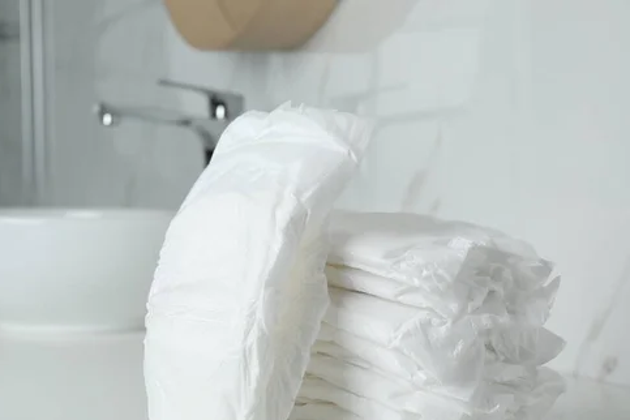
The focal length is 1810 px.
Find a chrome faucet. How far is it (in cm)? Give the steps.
Pixel: (198, 125)
Edges: (95, 112), (243, 111)
Size in pixels = √((243 - 95)² + (112 - 111)²) = 148 px
Actual size ≈ 17.1 cm
Distance = focal length · actual size / size in pixels = 1810 · 17.1 / 148 = 209.1 cm
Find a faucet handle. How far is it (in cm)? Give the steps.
Pixel: (215, 99)
Edges: (159, 80), (243, 111)
Size in pixels = √((243 - 159)² + (111 - 80)²) = 90 px
Actual size ≈ 10.3 cm
Distance = focal length · actual size / size in pixels = 1810 · 10.3 / 90 = 207.1 cm
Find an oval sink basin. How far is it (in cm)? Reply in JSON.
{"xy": [43, 264], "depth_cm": 185.1}
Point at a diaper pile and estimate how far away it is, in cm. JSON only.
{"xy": [431, 356], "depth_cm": 126.4}
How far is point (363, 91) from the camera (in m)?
1.899
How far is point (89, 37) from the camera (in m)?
2.600
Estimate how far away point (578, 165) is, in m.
1.610
